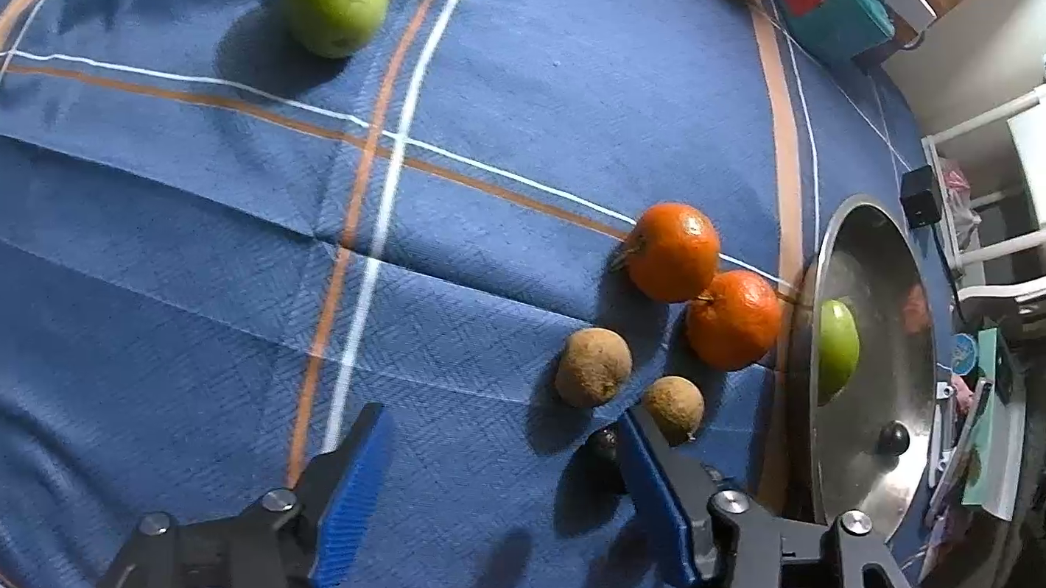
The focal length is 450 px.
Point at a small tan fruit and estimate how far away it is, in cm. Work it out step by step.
Position in the image: (597, 360)
Edge pixels: (580, 408), (608, 329)
Size in pixels = sqrt((608 - 580)^2 + (408 - 329)^2) = 84 px
Physical size ≈ 2.7 cm
Distance = focal length * physical size / size in pixels = 450 * 2.7 / 84 = 14.5 cm
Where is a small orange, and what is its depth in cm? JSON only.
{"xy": [733, 324], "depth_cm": 14.9}
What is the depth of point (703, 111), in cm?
20.0
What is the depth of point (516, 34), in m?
0.170
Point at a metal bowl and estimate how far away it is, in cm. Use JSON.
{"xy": [851, 456], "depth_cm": 21.7}
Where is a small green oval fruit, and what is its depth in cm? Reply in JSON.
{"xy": [839, 346], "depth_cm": 16.9}
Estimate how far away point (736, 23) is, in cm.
23.6
